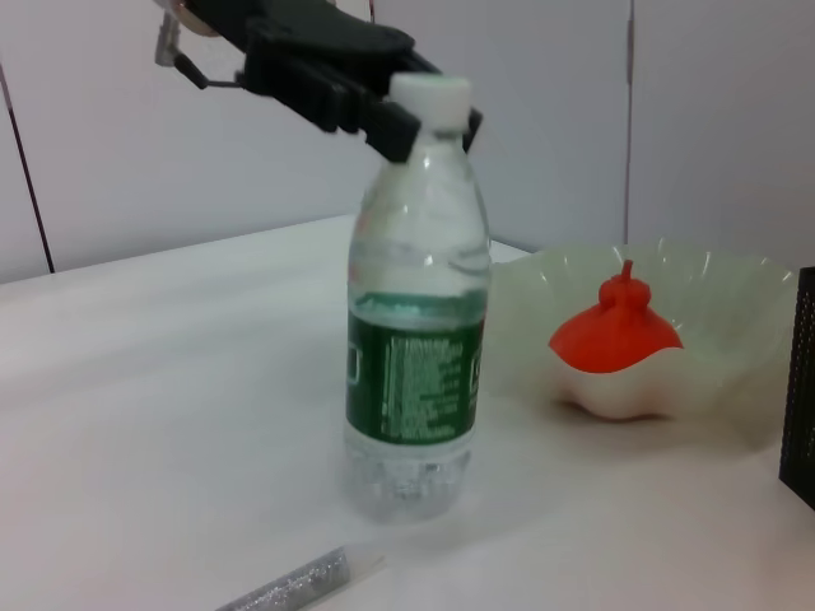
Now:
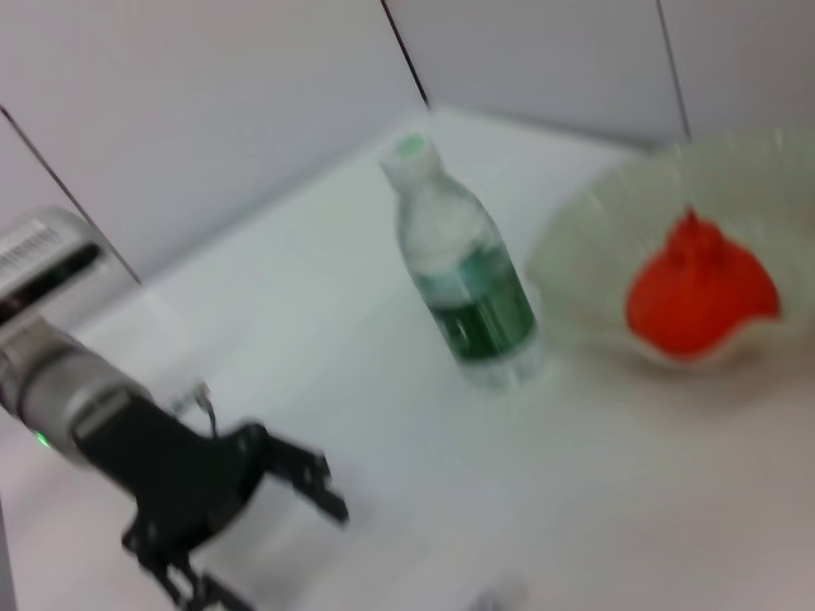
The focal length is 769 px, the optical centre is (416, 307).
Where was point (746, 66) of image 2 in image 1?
[693, 198]
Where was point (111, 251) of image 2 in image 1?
[38, 230]
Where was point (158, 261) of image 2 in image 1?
[81, 258]
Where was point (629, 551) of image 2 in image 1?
[504, 535]
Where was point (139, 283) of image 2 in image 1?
[51, 272]
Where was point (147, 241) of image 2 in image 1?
[78, 234]
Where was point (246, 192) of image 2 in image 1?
[195, 225]
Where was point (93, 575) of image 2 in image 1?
out of view
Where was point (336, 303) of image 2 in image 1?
[256, 318]
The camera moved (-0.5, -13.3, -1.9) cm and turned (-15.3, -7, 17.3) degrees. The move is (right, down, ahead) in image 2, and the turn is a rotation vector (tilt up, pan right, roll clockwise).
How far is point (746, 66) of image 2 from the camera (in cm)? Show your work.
In image 1: (693, 198)
Lens distortion: small
Without the rotation = (693, 198) rotated by (15.3, 7, -17.3) degrees = (750, -144)
Shift in y = -144 − 66 = -210 px
Pixels from centre = -144 − 307 = -451 px
Depth = (focal length × move down − pixels from centre × move ahead) ÷ shift = (769 × (-13.3) − (-451) × (-1.9)) ÷ (-210) = (-10227.7 − 856.9) ÷ (-210) = -11084.6 ÷ (-210) = 52.8 cm
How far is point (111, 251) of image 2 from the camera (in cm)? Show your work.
In image 1: (38, 230)
Lens distortion: small
Without the rotation = (38, 230) rotated by (15.3, 7, -17.3) degrees = (98, 130)
Shift in y = 130 − 251 = -121 px
Pixels from centre = 130 − 307 = -177 px
Depth = (focal length × move down − pixels from centre × move ahead) ÷ shift = (769 × (-13.3) − (-177) × (-1.9)) ÷ (-121) = (-10227.7 − 336.3) ÷ (-121) = -10564 ÷ (-121) = 87.3 cm
